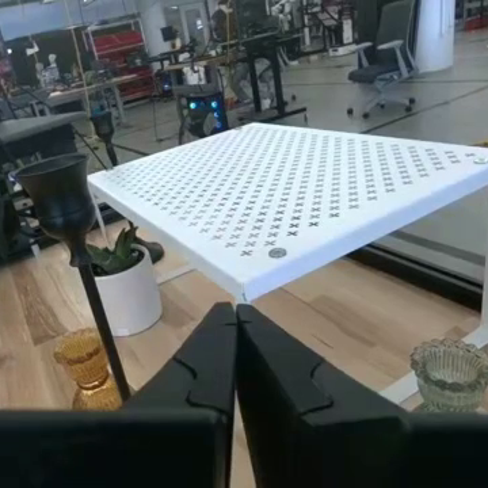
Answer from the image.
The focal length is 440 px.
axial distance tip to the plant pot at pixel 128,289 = 31cm
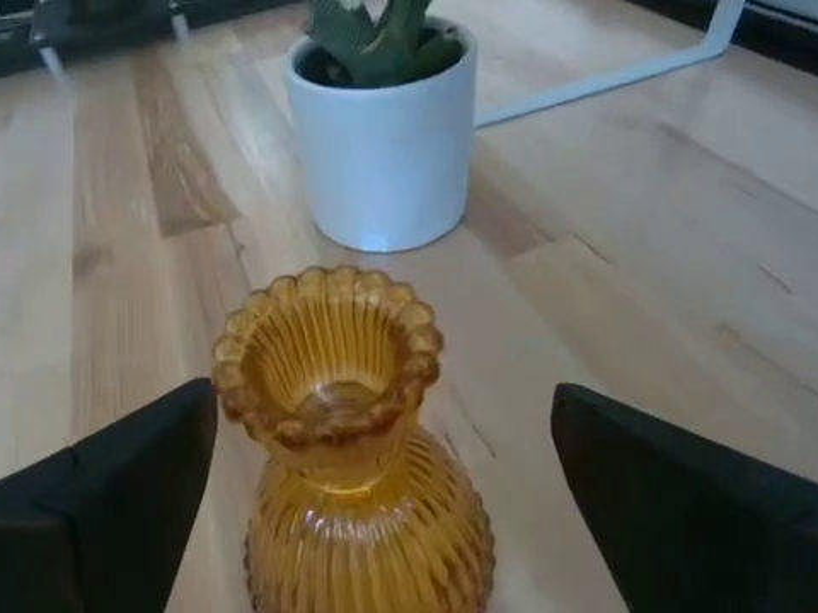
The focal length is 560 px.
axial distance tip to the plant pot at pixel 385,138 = 11cm
